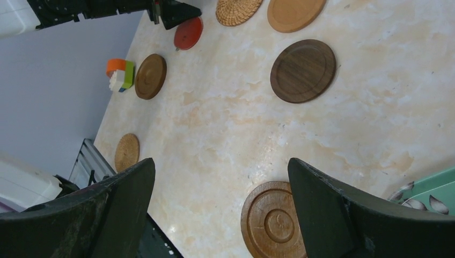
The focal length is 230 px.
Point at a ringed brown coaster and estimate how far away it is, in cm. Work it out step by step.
Position in the image: (303, 68)
Edge pixels: (278, 96), (328, 46)
Apparent size = √((328 − 278)² + (96 − 46)²) = 71 px
True size ≈ 8.9 cm
Distance from the camera = focal length × true size ÷ apparent size = 230 × 8.9 ÷ 71 = 28.8 cm
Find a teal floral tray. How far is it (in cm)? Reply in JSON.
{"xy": [427, 194], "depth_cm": 21.3}
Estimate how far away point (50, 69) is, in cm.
59.6
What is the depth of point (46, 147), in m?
0.656
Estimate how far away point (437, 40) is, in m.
0.234
